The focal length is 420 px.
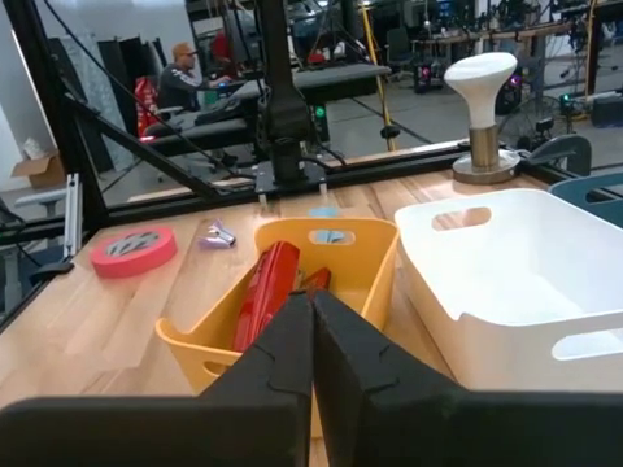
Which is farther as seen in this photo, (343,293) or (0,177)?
(0,177)

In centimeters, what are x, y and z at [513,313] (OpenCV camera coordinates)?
(16.7, 6.7, 36.6)

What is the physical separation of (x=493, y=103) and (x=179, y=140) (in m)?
0.80

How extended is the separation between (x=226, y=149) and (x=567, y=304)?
0.97 metres

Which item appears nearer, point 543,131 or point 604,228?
point 604,228

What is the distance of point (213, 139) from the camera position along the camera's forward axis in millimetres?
1158

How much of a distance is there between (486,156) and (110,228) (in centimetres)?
62.7

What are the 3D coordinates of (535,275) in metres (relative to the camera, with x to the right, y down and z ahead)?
(0.206, 0.039, 0.409)

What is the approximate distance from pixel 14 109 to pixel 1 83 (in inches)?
8.59

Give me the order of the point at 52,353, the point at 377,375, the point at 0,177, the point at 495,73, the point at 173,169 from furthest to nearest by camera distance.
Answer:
the point at 0,177 → the point at 173,169 → the point at 495,73 → the point at 52,353 → the point at 377,375

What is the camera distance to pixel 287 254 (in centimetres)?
38.4

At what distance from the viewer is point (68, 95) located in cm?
63.3

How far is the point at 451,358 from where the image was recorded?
0.30 m

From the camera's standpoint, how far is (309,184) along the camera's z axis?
0.73 metres

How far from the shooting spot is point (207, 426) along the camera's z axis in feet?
0.11

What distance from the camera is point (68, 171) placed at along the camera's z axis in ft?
2.20

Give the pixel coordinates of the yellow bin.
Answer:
(371, 283)

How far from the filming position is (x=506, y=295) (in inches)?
15.38
